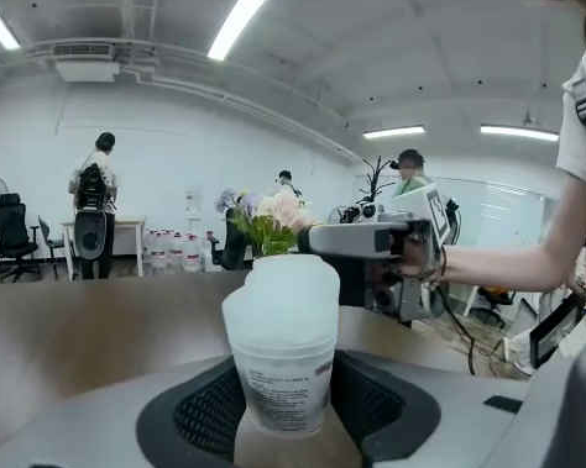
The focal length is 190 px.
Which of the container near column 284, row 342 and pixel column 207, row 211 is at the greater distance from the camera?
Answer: pixel column 207, row 211
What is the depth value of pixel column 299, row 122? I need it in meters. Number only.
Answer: 3.298
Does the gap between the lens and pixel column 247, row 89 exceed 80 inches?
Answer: yes
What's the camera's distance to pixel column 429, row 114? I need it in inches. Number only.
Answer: 117.5
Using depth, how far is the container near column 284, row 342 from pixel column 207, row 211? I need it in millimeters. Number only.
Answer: 3260
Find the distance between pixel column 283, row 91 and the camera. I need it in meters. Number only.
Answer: 3.279
